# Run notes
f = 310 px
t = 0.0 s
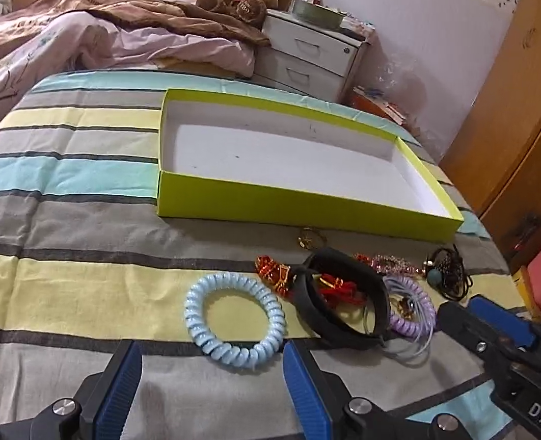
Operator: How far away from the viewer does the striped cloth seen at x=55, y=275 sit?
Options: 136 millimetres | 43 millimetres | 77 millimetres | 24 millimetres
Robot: 136 millimetres
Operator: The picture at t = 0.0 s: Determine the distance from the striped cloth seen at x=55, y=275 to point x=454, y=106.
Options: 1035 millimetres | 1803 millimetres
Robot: 1803 millimetres
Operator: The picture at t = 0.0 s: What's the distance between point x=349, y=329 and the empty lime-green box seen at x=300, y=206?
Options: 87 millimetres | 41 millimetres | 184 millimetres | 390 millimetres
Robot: 87 millimetres
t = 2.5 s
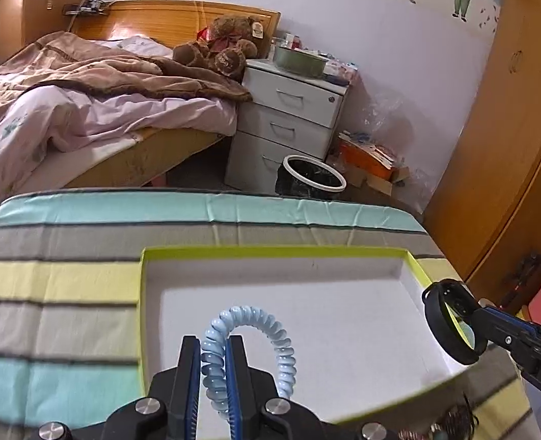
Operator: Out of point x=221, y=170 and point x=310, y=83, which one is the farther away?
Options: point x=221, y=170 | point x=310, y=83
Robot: point x=221, y=170
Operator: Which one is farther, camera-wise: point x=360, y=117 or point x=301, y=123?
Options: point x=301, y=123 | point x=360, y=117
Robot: point x=360, y=117
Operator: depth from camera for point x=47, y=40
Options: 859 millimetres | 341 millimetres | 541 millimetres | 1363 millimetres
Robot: 1363 millimetres
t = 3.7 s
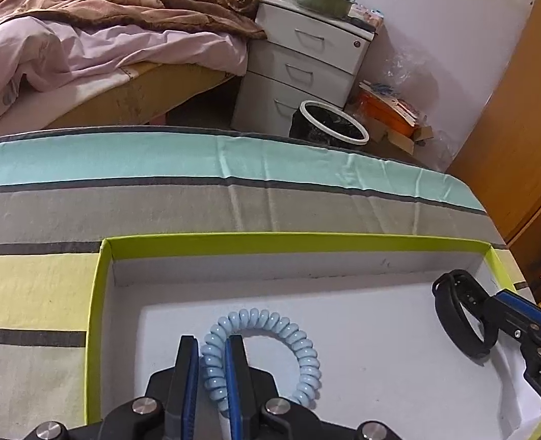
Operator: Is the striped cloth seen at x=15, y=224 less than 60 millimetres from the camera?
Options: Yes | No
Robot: No
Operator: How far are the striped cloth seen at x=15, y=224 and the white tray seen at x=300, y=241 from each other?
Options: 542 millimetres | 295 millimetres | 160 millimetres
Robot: 160 millimetres
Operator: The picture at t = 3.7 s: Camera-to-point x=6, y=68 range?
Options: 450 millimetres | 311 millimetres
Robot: 311 millimetres
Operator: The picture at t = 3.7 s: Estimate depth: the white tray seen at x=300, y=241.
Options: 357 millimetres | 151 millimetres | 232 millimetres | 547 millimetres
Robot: 151 millimetres
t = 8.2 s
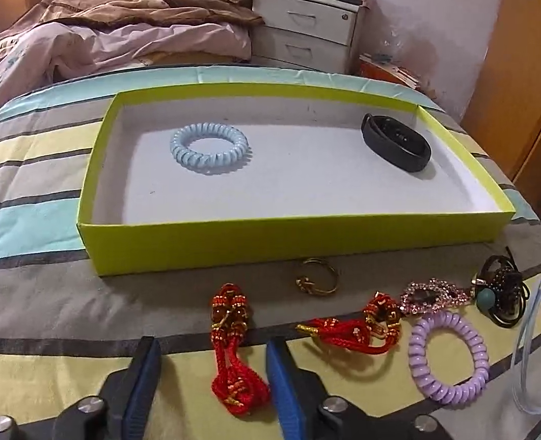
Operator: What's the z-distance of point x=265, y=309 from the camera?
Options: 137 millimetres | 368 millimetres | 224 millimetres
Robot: 137 millimetres
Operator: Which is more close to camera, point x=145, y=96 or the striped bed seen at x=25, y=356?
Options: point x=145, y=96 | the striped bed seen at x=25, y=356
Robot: the striped bed seen at x=25, y=356
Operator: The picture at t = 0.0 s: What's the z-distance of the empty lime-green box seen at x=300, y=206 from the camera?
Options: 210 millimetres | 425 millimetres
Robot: 210 millimetres
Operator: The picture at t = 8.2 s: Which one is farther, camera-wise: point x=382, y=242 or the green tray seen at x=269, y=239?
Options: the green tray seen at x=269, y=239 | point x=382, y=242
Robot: point x=382, y=242
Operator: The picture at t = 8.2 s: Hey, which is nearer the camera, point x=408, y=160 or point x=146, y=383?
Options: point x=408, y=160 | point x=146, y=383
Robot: point x=146, y=383
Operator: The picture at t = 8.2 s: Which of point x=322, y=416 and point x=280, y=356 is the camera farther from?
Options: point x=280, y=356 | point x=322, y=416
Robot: point x=280, y=356
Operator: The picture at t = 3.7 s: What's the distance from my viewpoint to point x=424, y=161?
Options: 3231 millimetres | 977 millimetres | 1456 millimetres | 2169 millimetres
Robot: 1456 millimetres
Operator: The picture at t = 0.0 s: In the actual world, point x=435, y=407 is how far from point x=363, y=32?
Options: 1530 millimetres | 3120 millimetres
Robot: 1530 millimetres
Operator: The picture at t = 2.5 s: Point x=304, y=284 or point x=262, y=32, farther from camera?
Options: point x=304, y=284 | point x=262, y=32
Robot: point x=262, y=32
